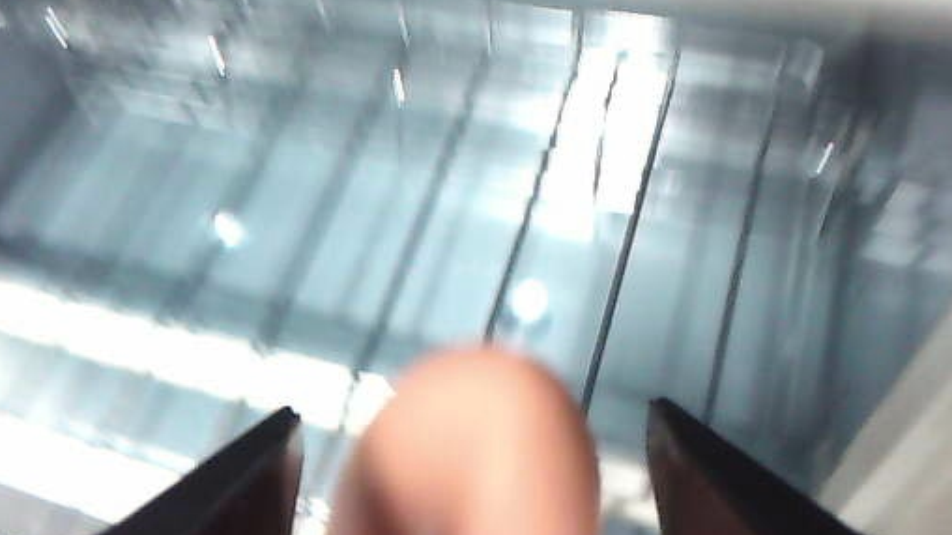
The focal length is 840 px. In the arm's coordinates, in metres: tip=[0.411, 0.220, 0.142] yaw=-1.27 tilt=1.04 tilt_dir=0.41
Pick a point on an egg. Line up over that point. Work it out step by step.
Egg: pixel (461, 520)
Spot straight below the gripper: (479, 429)
Gap right in the image ≈ -0.002 m
Gap up in the image ≈ -0.014 m
Image right, in the arm's axes = (cos(yaw), sin(yaw)) = (cos(-1.27), sin(-1.27)) = (0.296, -0.955)
Image up, in the arm's axes = (-sin(yaw), cos(yaw)) = (0.955, 0.296)
Move = gap right · image right + gap up · image up = -0.002 · (0.296, -0.955) + (-0.014) · (0.955, 0.296) = (-0.014, -0.002) m
Goal = tip + move = (0.411, 0.220) + (-0.014, -0.002) = (0.397, 0.218) m
Distance to move = √((-0.014)² + (-0.002)²) = 0.014 m
Lined up before moving (within 0.02 m)? 0.014 < 0.02, so yes
